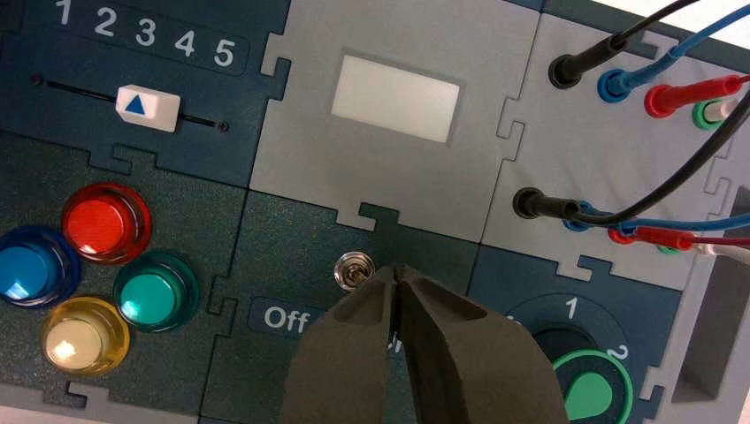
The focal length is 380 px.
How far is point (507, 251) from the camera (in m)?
0.163
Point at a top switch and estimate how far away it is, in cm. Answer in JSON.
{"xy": [354, 272], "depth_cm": 15.8}
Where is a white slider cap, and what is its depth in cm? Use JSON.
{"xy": [148, 109], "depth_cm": 13.3}
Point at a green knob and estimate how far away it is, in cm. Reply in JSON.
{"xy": [591, 389], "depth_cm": 14.9}
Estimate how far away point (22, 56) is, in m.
0.141
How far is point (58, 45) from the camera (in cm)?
14.2
